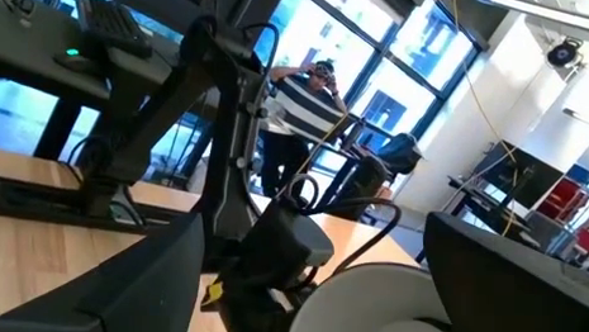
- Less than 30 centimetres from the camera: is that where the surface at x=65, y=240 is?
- no
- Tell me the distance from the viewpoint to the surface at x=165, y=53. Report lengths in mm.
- 1167 millimetres
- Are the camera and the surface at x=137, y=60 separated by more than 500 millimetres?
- yes
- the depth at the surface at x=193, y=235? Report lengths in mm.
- 95 millimetres
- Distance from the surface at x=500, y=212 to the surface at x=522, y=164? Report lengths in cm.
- 41.5 centimetres
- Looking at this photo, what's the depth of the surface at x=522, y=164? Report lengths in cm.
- 327.8 centimetres
